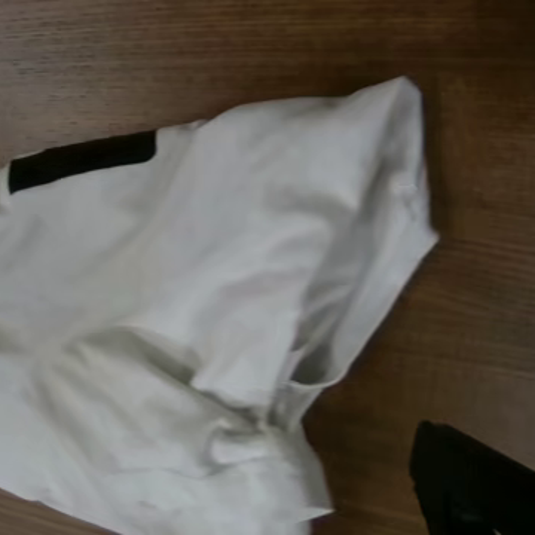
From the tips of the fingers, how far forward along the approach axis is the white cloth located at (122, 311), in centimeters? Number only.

15.1

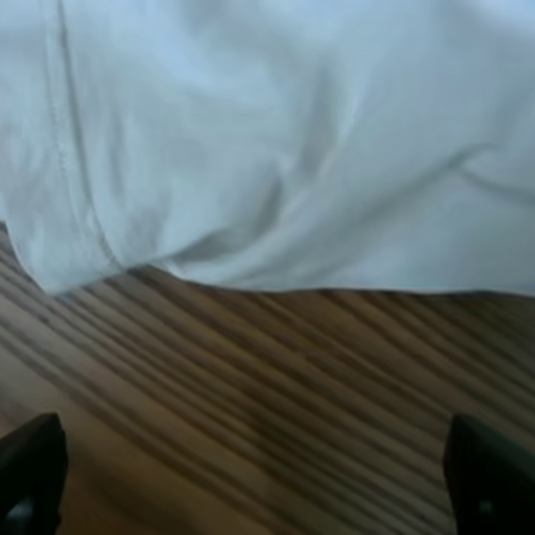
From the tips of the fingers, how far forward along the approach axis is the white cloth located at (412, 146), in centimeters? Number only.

8.5

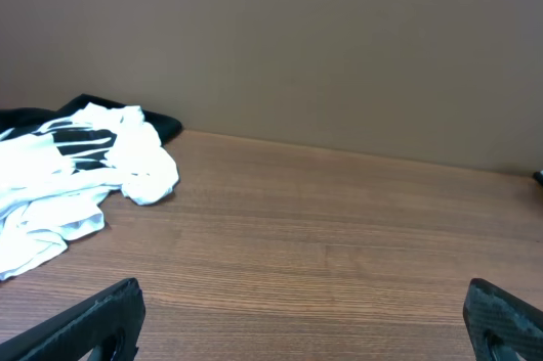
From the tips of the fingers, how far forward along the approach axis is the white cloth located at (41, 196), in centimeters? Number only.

22.3

